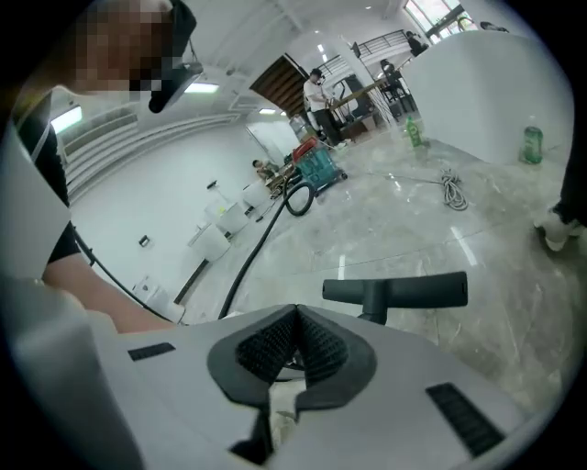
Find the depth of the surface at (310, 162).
Approximately 105 cm.
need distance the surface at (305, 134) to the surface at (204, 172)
Approximately 297 cm.
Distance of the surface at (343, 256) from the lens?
Approximately 52 cm.
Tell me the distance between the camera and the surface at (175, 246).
Approximately 197 cm.
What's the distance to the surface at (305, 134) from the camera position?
Approximately 356 cm.
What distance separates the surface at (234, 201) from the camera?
Approximately 316 cm.
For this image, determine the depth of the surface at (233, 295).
Approximately 84 cm.
